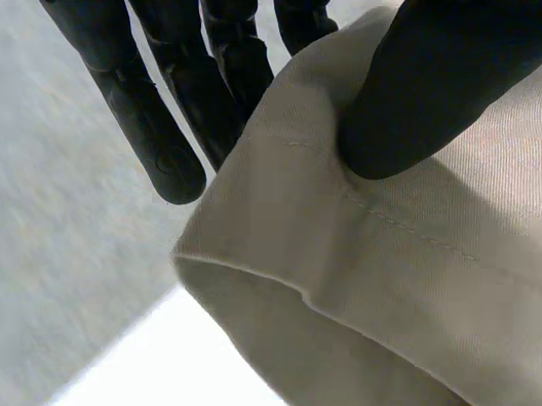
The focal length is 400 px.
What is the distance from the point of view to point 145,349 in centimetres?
54.5

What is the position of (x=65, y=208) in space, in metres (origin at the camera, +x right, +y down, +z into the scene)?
(-0.279, 0.007, 0.553)

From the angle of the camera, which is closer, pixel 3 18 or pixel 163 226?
pixel 3 18

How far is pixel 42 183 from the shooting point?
53.7 centimetres

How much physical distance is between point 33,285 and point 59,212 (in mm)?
102

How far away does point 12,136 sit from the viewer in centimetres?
51.5

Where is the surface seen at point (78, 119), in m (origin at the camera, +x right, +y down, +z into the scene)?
(-0.259, -0.113, 0.546)

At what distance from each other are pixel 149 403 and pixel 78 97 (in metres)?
0.394

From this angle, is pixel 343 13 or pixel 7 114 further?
pixel 343 13

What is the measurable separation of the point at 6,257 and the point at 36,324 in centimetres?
10.0

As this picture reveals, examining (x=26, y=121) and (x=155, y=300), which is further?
(x=155, y=300)

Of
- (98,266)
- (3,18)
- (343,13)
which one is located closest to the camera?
(3,18)

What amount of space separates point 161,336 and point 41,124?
0.320 metres

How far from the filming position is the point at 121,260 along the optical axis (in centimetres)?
59.7

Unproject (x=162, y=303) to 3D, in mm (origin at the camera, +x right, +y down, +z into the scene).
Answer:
(-163, 153, 619)

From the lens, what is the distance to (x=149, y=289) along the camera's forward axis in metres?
0.620

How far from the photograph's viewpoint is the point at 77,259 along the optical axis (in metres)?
0.569

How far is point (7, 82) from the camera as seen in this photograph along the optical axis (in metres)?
0.504

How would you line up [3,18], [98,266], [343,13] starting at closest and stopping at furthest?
[3,18], [98,266], [343,13]

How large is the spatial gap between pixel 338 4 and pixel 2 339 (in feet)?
2.409

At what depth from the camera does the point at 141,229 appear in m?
0.604

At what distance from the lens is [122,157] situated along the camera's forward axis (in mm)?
578

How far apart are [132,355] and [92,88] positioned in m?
0.365
